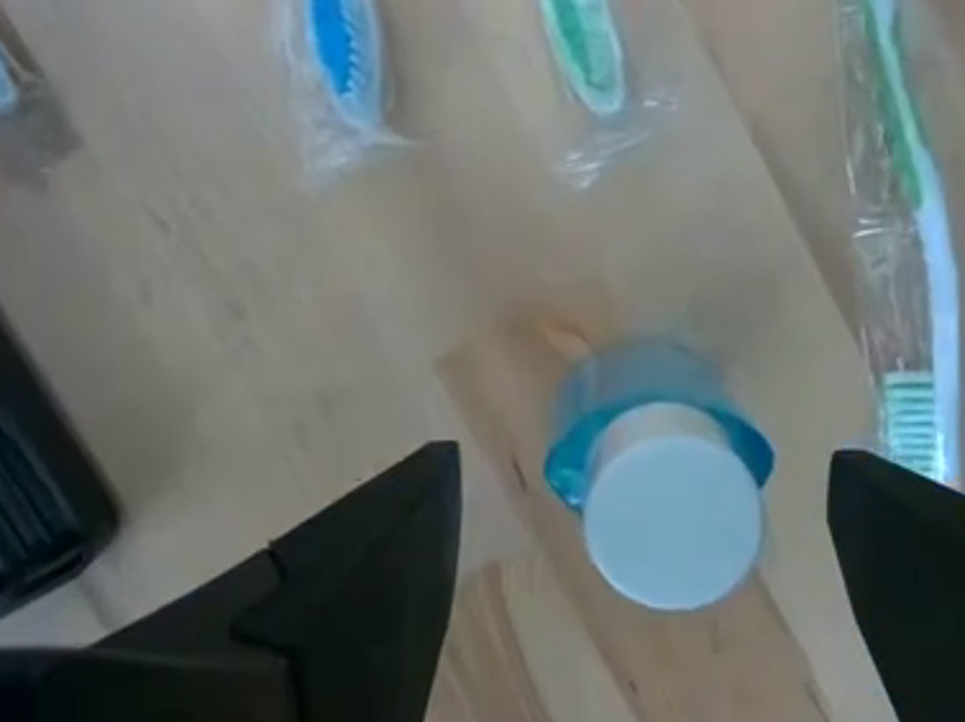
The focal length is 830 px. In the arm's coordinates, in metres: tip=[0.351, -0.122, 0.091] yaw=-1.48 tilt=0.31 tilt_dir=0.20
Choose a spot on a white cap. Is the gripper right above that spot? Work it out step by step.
White cap: pixel (671, 508)
Spot straight below the gripper: (648, 469)
Gap right in the image ≈ 0.004 m
Gap up in the image ≈ -0.005 m
Image right, in the arm's axes = (cos(yaw), sin(yaw)) = (cos(-1.48), sin(-1.48)) = (0.091, -0.996)
Image up, in the arm's axes = (-sin(yaw), cos(yaw)) = (0.996, 0.091)
Move = gap right × image right + gap up × image up = 0.004 × (0.091, -0.996) + (-0.005) × (0.996, 0.091) = (-0.005, -0.004) m
Target = tip + move = (0.351, -0.122) + (-0.005, -0.004) = (0.346, -0.126) m
Distance to move = √((-0.005)² + (-0.004)²) = 0.006 m
Lined up (within 0.02 m)? 0.006 < 0.02, so yes
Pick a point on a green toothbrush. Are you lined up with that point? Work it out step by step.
Green toothbrush: pixel (579, 21)
Spot straight below the gripper: (648, 469)
Gap right in the image ≈ -0.011 m
Gap up in the image ≈ 0.087 m
Image right, in the arm's axes = (cos(yaw), sin(yaw)) = (cos(-1.48), sin(-1.48)) = (0.091, -0.996)
Image up, in the arm's axes = (-sin(yaw), cos(yaw)) = (0.996, 0.091)
Move = gap right × image right + gap up × image up = -0.011 × (0.091, -0.996) + 0.087 × (0.996, 0.091) = (0.086, 0.019) m
Target = tip + move = (0.351, -0.122) + (0.086, 0.019) = (0.437, -0.103) m
Distance to move = √(0.086² + 0.019²) = 0.088 m
Lined up (within 0.02 m)? 0.088 ≥ 0.02, so no
